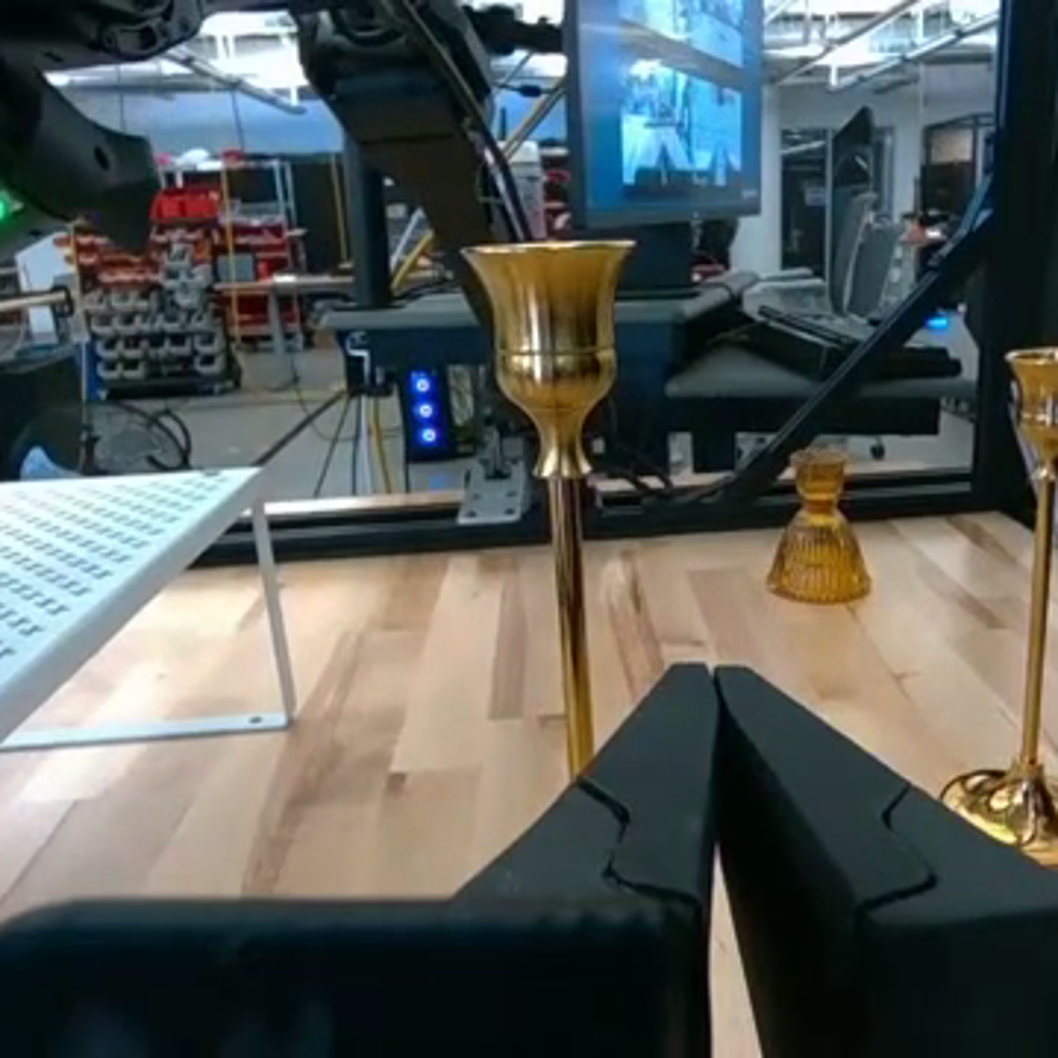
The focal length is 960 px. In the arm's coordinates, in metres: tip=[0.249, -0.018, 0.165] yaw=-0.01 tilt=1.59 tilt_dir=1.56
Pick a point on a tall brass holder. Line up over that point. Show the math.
Tall brass holder: pixel (548, 280)
Spot straight below the gripper: below the image
Gap right in the image ≈ -0.023 m
Gap up in the image ≈ 0.088 m
Image right, in the arm's axes = (cos(yaw), sin(yaw)) = (cos(-0.01), sin(-0.01)) = (1.000, -0.010)
Image up, in the arm's axes = (-sin(yaw), cos(yaw)) = (0.010, 1.000)
Move = gap right × image right + gap up × image up = -0.023 × (1.000, -0.010) + 0.088 × (0.010, 1.000) = (-0.022, 0.088) m
New position = tip + move = (0.249, -0.018) + (-0.022, 0.088) = (0.227, 0.070) m
Length of the move = √((-0.022)² + 0.088²) = 0.091 m
Lined up to begin with (within 0.02 m)? 0.091 ≥ 0.02, so no
